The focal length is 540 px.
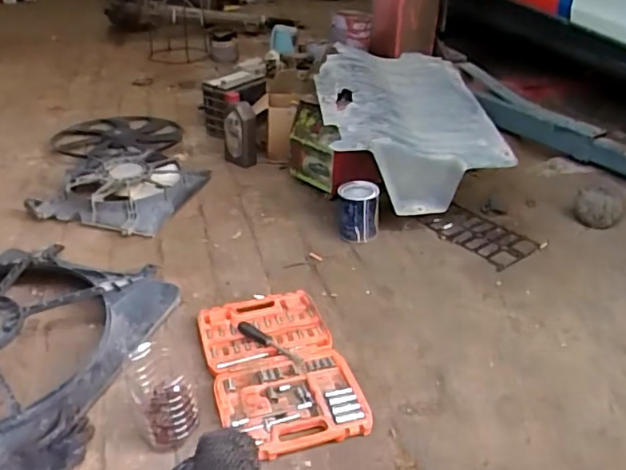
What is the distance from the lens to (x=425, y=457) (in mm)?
898

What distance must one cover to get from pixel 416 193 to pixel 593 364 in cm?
57.3

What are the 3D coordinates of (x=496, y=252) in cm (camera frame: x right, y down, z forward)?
(47.0, 4.4, 138.7)

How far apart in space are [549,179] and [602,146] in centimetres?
18.6

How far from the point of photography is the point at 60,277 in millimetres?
1241

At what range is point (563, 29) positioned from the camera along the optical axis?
2.11 m

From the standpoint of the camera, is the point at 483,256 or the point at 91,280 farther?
the point at 483,256

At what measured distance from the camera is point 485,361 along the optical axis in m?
1.07

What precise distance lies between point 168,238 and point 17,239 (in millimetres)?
387

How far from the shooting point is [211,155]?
1.86 metres

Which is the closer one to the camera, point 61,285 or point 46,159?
point 61,285

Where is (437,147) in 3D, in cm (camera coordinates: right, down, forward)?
(32.8, -23.1, 143.1)

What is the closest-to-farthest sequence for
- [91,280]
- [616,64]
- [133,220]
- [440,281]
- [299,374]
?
[299,374] → [91,280] → [440,281] → [133,220] → [616,64]

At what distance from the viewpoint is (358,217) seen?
1369mm

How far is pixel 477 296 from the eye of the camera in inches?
48.22

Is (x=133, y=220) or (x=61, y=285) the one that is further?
(x=133, y=220)

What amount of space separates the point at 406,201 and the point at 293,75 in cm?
73.7

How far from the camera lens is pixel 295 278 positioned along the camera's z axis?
4.256ft

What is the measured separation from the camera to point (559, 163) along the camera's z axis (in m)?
1.84

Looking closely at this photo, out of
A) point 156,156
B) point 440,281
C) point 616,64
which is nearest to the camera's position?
point 440,281

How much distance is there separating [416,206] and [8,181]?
1.27 meters

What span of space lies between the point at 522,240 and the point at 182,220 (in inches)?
36.27

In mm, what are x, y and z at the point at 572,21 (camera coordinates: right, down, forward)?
(970, -796, 2025)
